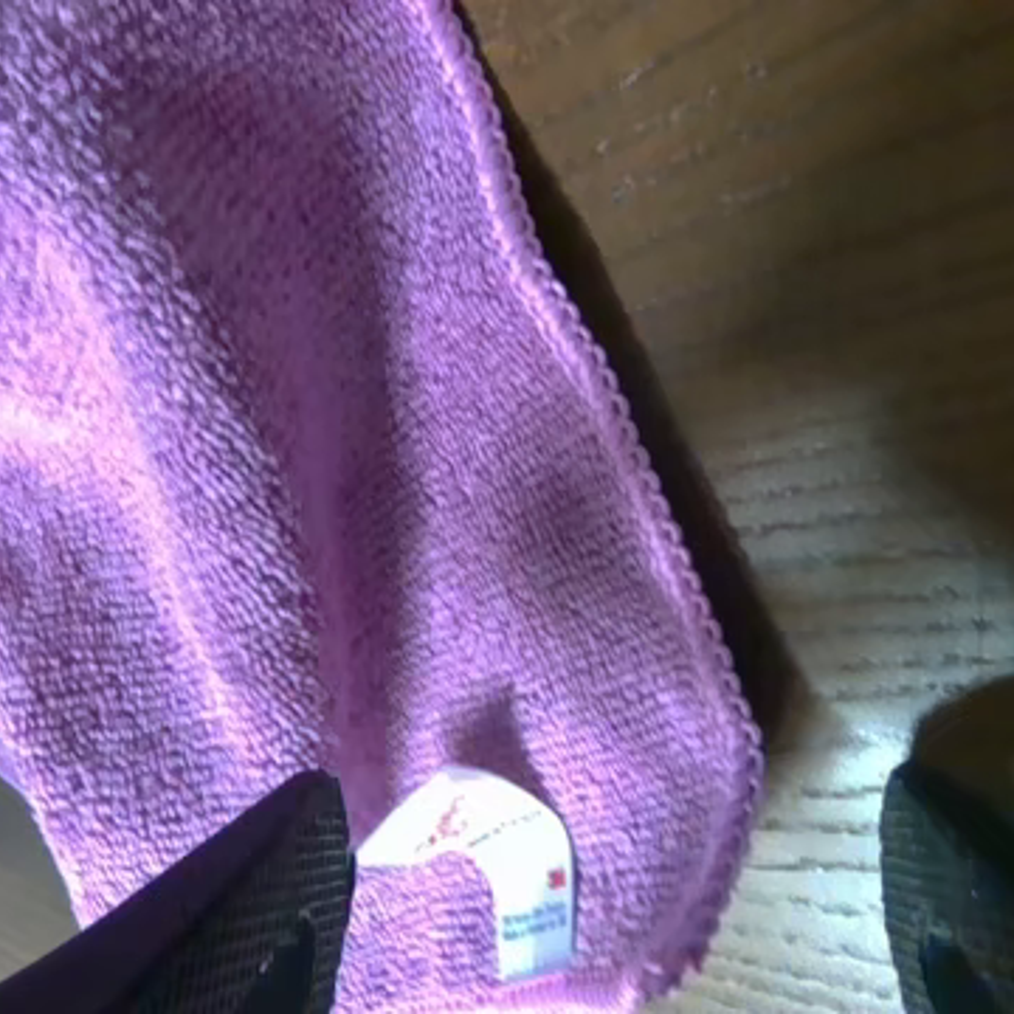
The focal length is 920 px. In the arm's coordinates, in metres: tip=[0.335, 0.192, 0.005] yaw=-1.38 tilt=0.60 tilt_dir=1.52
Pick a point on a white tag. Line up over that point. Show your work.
White tag: pixel (471, 815)
Where the gripper would land: (672, 771)
Error right in the picture ~ -0.031 m
Error up in the picture ~ -0.017 m
Picture right, in the arm's axes = (cos(yaw), sin(yaw)) = (cos(-1.38), sin(-1.38)) = (0.190, -0.982)
Picture up, in the arm's axes = (-sin(yaw), cos(yaw)) = (0.982, 0.190)
Move = error right * picture right + error up * picture up = -0.031 * (0.190, -0.982) + (-0.017) * (0.982, 0.190) = (-0.023, 0.027) m
New position = tip + move = (0.335, 0.192) + (-0.023, 0.027) = (0.312, 0.219) m
Distance to move = sqrt((-0.023)**2 + 0.027**2) = 0.035 m
Lined up already (within 0.02 m)? 0.035 >= 0.02, so no
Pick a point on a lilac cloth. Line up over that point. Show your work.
Lilac cloth: pixel (125, 243)
Where the gripper would land: (672, 771)
Error right in the picture ~ -0.048 m
Error up in the picture ~ 0.059 m
Picture right, in the arm's axes = (cos(yaw), sin(yaw)) = (cos(-1.38), sin(-1.38)) = (0.190, -0.982)
Picture up, in the arm's axes = (-sin(yaw), cos(yaw)) = (0.982, 0.190)
Move = error right * picture right + error up * picture up = -0.048 * (0.190, -0.982) + 0.059 * (0.982, 0.190) = (0.049, 0.058) m
New position = tip + move = (0.335, 0.192) + (0.049, 0.058) = (0.384, 0.250) m
Distance to move = sqrt(0.049**2 + 0.058**2) = 0.076 m
Lined up already (within 0.02 m)? 0.076 >= 0.02, so no
